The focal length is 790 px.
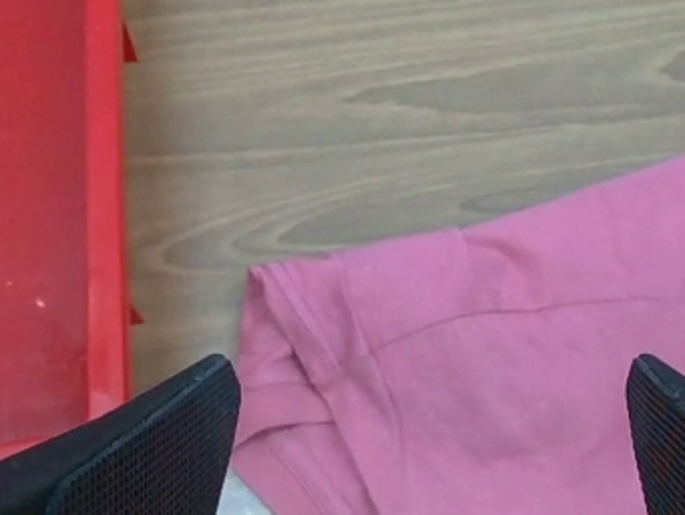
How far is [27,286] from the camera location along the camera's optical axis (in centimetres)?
39.3

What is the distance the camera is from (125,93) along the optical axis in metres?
0.438

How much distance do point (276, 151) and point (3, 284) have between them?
0.145 metres

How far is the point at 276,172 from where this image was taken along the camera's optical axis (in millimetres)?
421

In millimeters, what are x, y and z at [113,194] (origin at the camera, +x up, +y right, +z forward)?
(25, -89, 327)

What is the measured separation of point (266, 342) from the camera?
372mm

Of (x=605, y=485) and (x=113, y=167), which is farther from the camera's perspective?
(x=605, y=485)

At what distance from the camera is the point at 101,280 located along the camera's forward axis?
12.36 inches

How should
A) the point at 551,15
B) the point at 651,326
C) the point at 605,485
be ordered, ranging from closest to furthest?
the point at 605,485 < the point at 651,326 < the point at 551,15

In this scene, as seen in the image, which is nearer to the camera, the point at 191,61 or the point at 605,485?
the point at 605,485

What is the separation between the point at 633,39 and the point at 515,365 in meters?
0.225

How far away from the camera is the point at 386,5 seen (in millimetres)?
463

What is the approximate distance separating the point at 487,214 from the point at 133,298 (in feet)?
0.597

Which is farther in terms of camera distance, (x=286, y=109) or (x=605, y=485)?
(x=286, y=109)

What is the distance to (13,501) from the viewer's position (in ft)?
0.286

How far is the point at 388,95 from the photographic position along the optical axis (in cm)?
44.0

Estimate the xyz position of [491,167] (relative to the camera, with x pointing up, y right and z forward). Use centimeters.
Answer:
(4.9, 8.1, 42.4)

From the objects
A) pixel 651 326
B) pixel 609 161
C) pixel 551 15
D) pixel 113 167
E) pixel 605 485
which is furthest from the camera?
pixel 551 15

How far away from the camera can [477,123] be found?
43.4cm

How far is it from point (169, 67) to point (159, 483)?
0.359 meters

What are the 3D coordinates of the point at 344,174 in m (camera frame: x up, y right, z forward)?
(0.044, 0.002, 0.421)

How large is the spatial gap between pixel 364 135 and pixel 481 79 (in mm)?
77

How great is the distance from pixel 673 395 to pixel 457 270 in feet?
0.834
